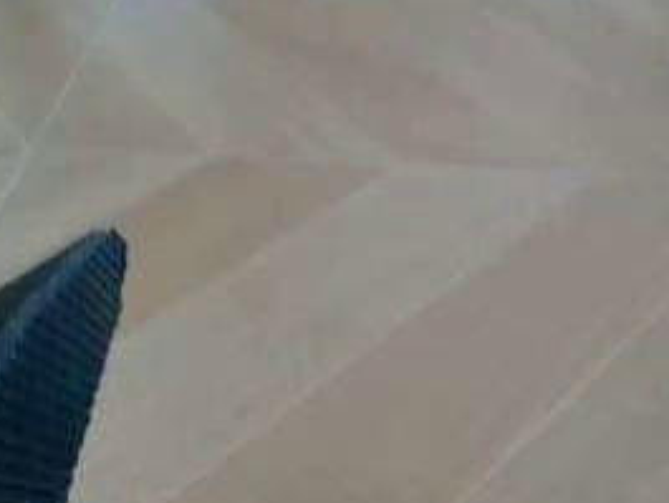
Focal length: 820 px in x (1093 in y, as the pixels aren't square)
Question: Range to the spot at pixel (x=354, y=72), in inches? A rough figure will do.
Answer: I'd say 40 in.

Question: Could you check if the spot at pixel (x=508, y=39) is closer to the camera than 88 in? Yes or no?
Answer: Yes

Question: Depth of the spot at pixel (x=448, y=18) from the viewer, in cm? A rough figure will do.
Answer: Looks like 109 cm.

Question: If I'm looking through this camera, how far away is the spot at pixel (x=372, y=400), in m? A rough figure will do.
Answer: That's 0.67 m.

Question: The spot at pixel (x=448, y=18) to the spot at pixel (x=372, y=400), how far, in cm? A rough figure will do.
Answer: About 55 cm.

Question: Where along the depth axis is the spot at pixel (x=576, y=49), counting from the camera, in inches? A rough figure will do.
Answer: Around 41 in.

